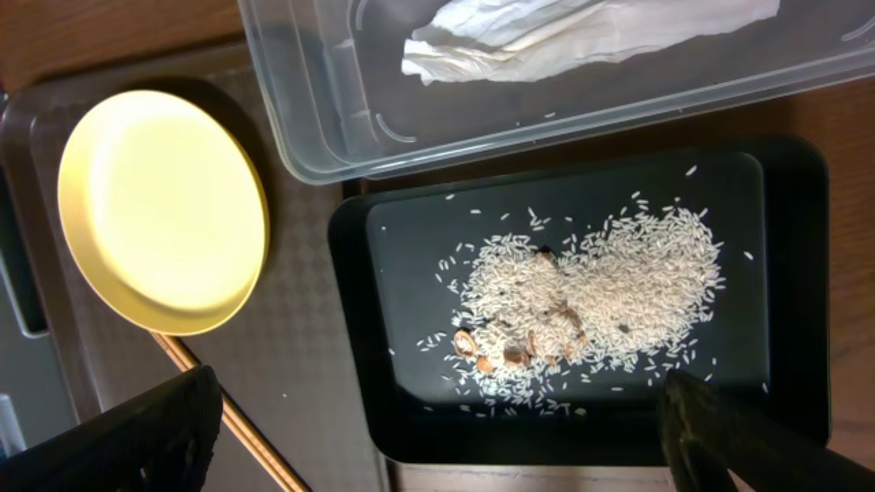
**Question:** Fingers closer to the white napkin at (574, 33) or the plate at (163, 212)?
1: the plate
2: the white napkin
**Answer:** 2: the white napkin

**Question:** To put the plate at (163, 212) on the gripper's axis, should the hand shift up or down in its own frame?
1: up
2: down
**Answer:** 2: down

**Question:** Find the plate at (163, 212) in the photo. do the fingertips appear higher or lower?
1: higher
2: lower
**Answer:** 2: lower

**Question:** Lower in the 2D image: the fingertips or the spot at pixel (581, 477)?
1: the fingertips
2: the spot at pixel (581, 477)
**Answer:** 2: the spot at pixel (581, 477)

